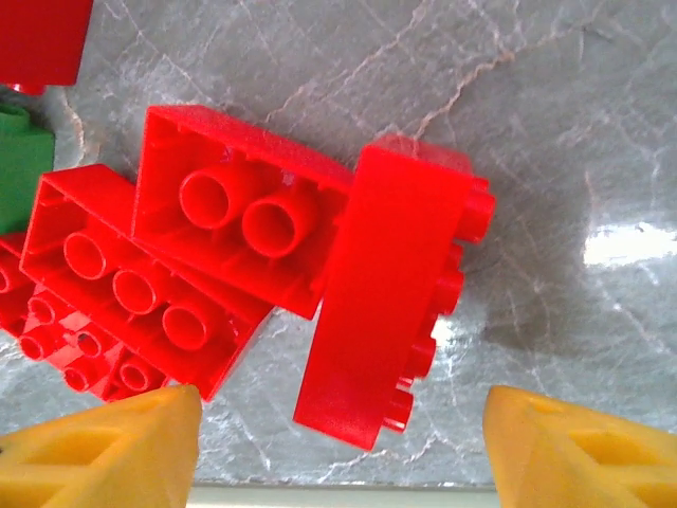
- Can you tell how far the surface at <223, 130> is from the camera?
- ~8.8 centimetres
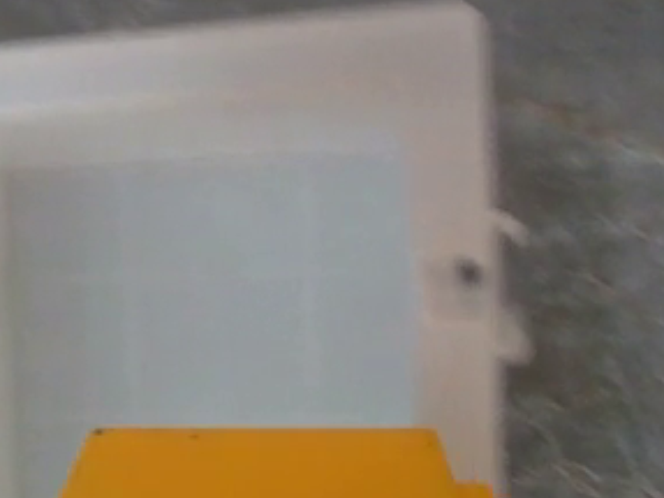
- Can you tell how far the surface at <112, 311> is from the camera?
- ~20.1 centimetres
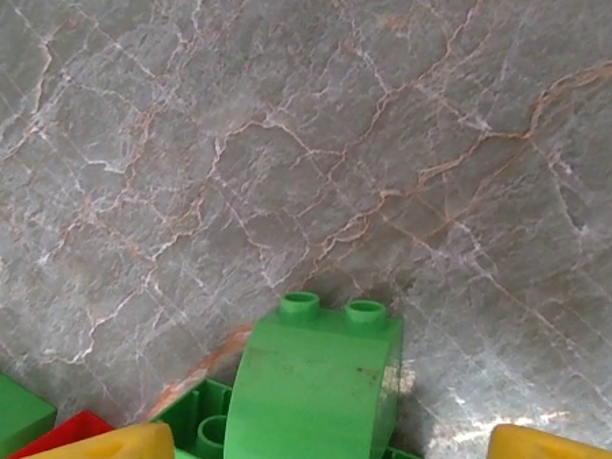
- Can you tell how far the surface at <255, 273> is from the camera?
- ~13.8 centimetres
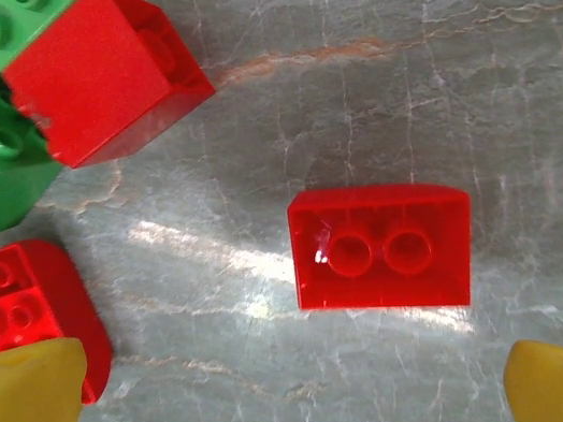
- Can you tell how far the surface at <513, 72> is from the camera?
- ~11.6 centimetres
